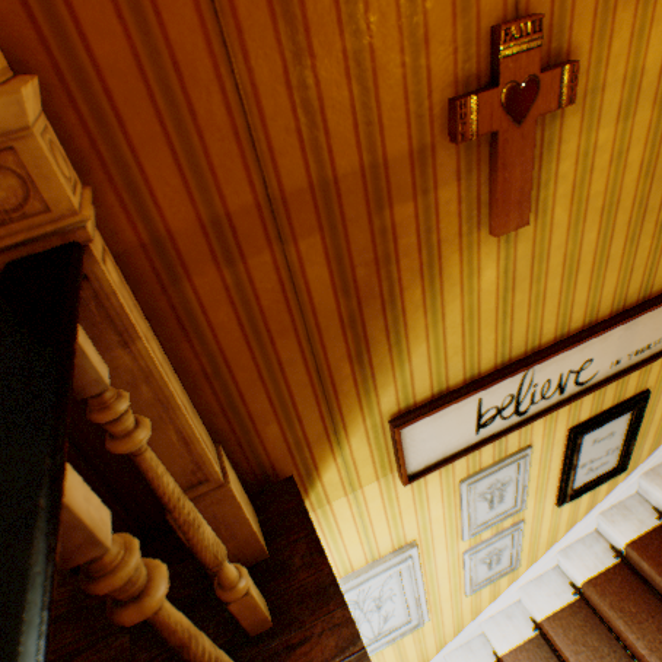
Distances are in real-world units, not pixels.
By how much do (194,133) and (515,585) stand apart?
12.4 ft

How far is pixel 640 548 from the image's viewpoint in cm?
314

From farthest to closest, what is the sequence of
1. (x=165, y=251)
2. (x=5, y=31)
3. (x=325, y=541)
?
(x=325, y=541), (x=165, y=251), (x=5, y=31)

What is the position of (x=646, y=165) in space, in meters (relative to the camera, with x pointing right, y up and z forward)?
(1.21, 0.63, 1.78)

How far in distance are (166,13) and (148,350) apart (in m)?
0.73

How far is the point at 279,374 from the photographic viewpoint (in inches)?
63.8

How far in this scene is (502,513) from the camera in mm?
2781

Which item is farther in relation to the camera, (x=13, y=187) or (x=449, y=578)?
(x=449, y=578)

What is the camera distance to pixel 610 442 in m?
2.86

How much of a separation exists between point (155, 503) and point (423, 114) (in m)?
1.59

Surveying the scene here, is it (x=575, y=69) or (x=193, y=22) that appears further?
(x=575, y=69)

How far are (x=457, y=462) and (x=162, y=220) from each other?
1.82 metres

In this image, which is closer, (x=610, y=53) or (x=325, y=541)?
(x=610, y=53)

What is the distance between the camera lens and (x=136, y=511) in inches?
66.6

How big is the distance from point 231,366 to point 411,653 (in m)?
3.11

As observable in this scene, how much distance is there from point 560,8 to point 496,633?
3.94 meters

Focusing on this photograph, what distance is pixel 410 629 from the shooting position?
3052 mm

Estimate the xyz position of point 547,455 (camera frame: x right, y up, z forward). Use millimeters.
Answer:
(1243, -718, 2667)

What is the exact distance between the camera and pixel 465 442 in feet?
7.30

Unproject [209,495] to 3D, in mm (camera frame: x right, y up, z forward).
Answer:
(-365, -492, 1396)

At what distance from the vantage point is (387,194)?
1.43 metres

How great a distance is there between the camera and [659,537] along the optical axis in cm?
317

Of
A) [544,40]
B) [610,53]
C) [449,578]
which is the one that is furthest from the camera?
[449,578]
